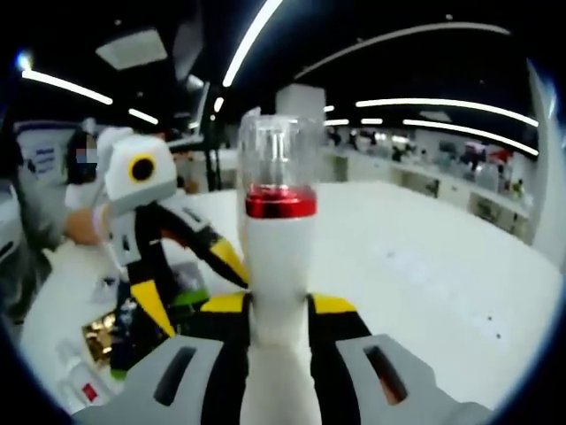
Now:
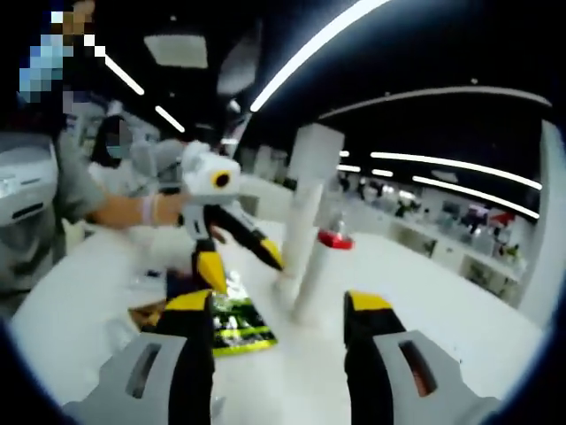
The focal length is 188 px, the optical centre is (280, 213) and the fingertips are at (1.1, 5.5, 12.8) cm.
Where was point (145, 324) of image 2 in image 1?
[95, 341]
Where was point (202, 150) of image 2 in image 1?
[119, 137]
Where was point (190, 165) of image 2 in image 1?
[106, 159]
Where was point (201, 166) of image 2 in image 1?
[112, 158]
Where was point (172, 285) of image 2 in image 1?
[123, 291]
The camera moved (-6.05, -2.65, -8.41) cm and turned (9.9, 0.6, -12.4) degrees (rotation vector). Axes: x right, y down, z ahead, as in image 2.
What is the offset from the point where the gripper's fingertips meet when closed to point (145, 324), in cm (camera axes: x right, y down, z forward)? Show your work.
Same point in image 1: (95, 341)
Lens distortion: too large to triangulate
Depth by eye ≈ 14.2 cm
Right of the camera ≈ -15.3 cm
Down from the camera ≈ 12.5 cm
From the fingertips = (right, down, depth) − fingertips = (-15.3, 12.5, 14.2) − (1.1, 5.5, 12.8) = (-16.4, 7.0, 1.4) cm
Between the fingers? no
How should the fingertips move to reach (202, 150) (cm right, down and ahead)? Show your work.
Same point in image 1: (119, 137)
Lens distortion: too large to triangulate
Depth by eye ≈ 24.4 cm
Right of the camera ≈ -11.2 cm
Down from the camera ≈ -9.0 cm
From the fingertips = (right, down, depth) − fingertips = (-11.2, -9.0, 24.4) − (1.1, 5.5, 12.8) = (-12.3, -14.5, 11.6) cm
Between the fingers? no
